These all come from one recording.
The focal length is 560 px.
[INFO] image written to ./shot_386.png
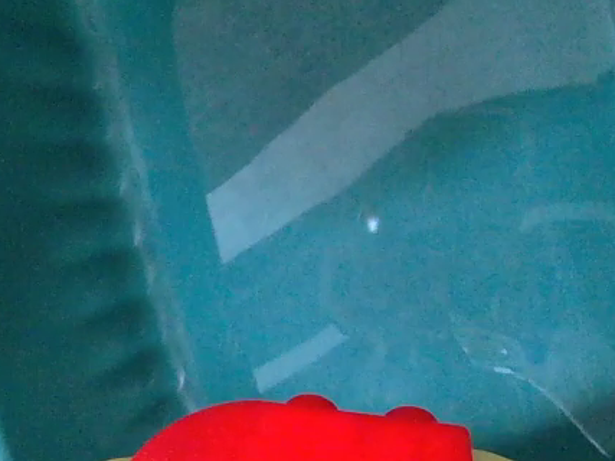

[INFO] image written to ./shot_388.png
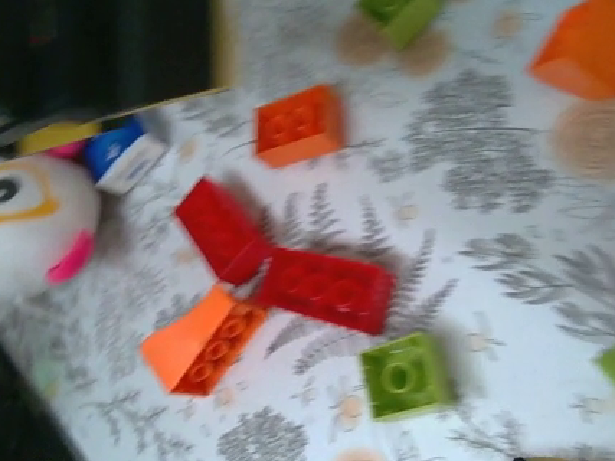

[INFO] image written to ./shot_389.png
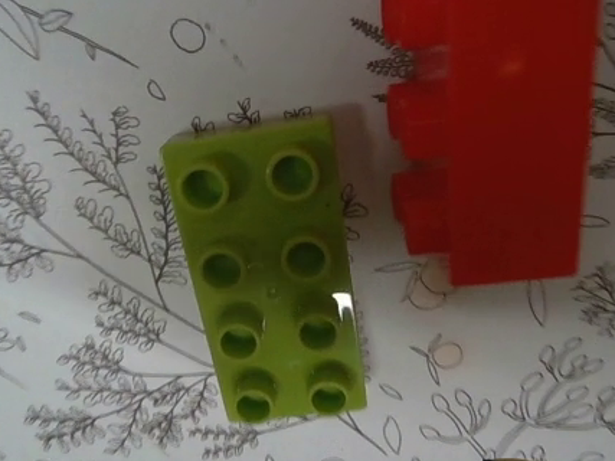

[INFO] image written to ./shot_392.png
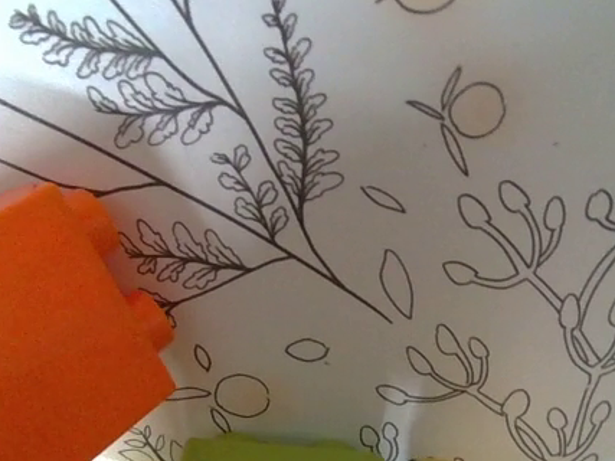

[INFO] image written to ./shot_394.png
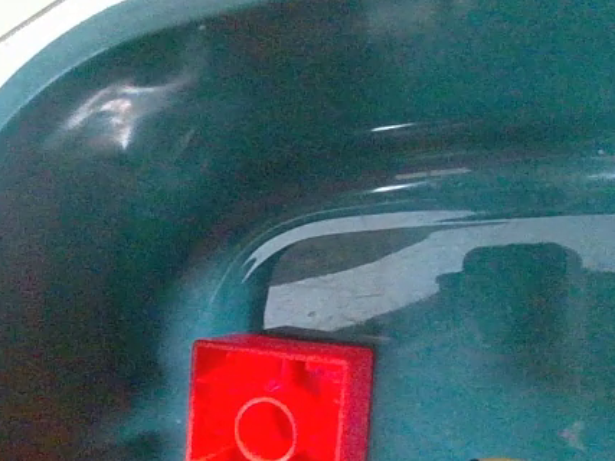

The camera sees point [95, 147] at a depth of eight centimetres.
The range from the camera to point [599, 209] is eleven centimetres.
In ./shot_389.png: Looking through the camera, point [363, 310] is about twelve centimetres away.
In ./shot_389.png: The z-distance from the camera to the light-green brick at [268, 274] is eleven centimetres.
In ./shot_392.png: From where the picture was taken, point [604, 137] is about seven centimetres away.
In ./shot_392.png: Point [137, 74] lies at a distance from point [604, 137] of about six centimetres.
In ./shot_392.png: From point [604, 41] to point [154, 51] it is five centimetres.
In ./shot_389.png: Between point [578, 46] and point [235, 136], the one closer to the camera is point [578, 46].
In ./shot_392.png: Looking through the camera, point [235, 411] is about nine centimetres away.
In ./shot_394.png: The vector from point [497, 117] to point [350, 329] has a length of five centimetres.
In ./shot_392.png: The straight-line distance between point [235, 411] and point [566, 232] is six centimetres.
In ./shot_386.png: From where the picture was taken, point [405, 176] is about fifteen centimetres away.
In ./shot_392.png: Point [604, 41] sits seven centimetres from the camera.
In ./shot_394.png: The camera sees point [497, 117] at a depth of ten centimetres.
